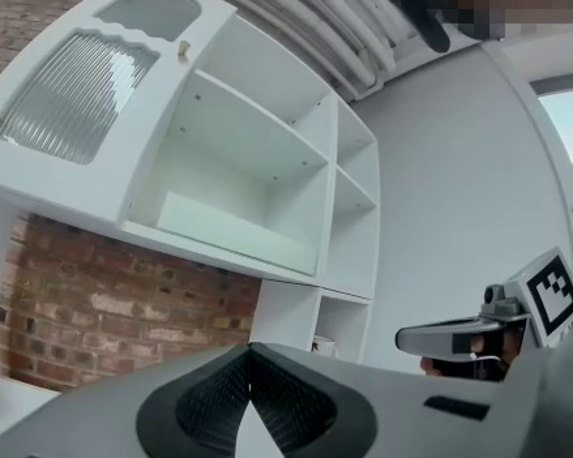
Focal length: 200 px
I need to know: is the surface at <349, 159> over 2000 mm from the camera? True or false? false
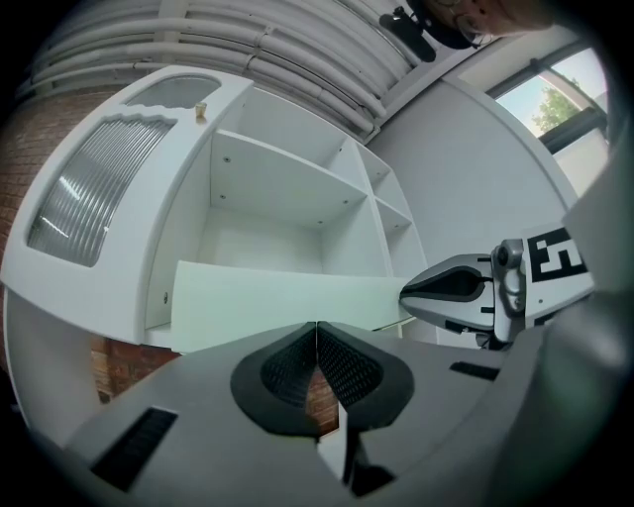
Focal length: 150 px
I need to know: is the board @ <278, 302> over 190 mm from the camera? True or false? false
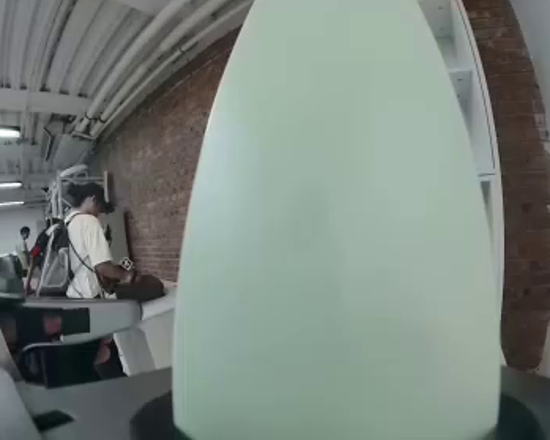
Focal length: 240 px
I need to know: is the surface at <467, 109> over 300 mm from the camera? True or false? true
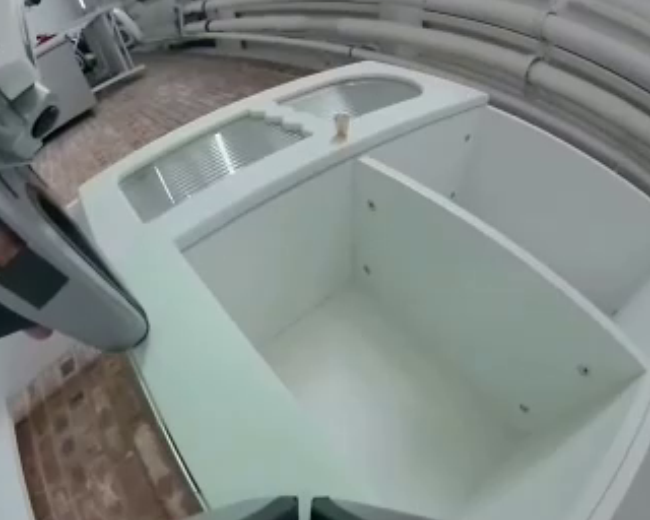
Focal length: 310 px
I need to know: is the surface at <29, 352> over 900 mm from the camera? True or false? false
